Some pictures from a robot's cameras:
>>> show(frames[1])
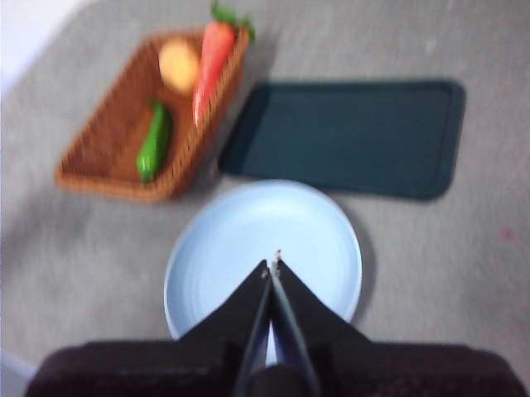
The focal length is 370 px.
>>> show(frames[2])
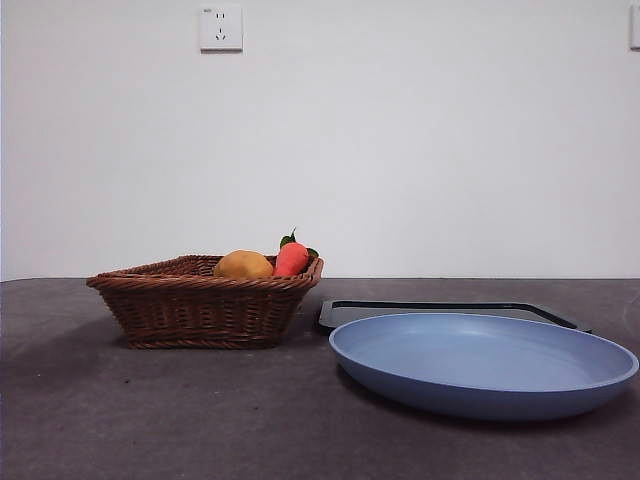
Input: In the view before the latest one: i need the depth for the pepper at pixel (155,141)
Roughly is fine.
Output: 484 mm.
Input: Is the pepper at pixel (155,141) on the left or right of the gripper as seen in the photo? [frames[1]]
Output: Left.
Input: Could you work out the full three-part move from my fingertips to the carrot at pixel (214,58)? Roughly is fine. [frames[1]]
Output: Left: 75 mm, up: 65 mm, forward: 416 mm.
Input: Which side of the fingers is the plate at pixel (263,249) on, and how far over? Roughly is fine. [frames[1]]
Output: Left: 9 mm.
